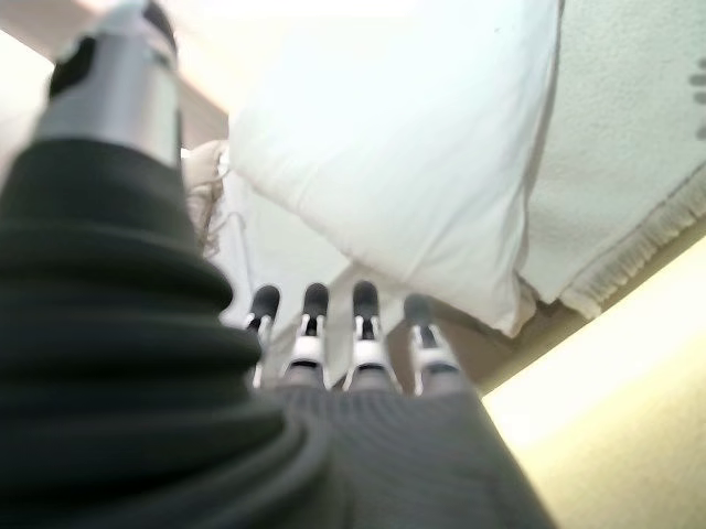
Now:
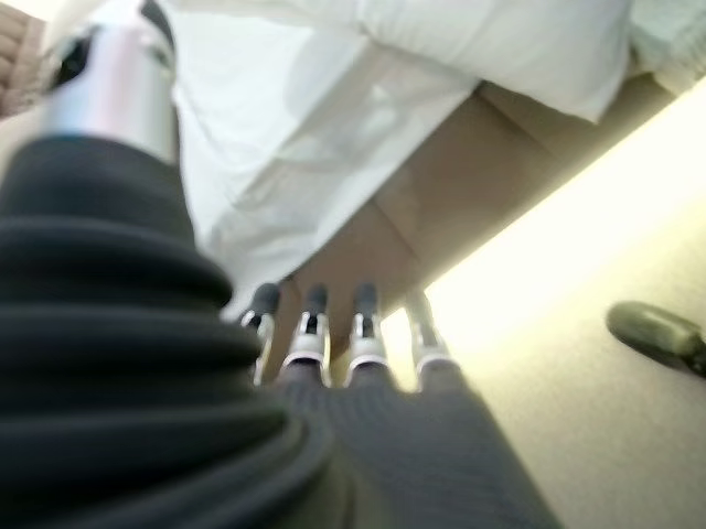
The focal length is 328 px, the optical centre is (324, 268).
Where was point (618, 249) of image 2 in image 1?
[560, 442]
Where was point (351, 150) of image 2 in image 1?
[338, 327]
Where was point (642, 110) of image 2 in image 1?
[554, 335]
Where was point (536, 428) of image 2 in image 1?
out of view
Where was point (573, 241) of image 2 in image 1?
[524, 426]
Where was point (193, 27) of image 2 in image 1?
[254, 211]
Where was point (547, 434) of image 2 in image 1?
out of view
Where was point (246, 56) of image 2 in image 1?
[278, 249]
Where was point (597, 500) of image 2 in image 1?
out of view
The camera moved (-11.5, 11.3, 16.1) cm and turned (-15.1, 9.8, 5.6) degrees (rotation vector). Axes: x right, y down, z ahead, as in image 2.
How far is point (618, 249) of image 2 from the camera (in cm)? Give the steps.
In image 1: (560, 442)
Lens distortion: small
Without the rotation = (560, 442) rotated by (15.1, -9.8, -5.6) degrees = (478, 315)
Disparity in x = 478 - 618 = -140 px
Pixels from centre = 478 - 324 = 154 px
Depth = (focal length × move right - pixels from centre × move ahead) / disparity = (328 × (-11.5) - 154 × 16.1) / (-140) = (-3772 - 2479.4) / (-140) = -6251.4 / (-140) = 44.7 cm
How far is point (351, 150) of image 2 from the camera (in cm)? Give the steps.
In image 1: (338, 327)
Lens distortion: small
Without the rotation = (338, 327) rotated by (15.1, -9.8, -5.6) degrees = (283, 241)
Disparity in y = 241 - 150 = 91 px
Pixels from centre = 241 - 268 = -27 px
Depth = (focal length × move down - pixels from centre × move ahead) / disparity = (328 × 11.3 - (-27) × 16.1) / 91 = (3706.4 - (-434.7)) / 91 = 4141.1 / 91 = 45.5 cm
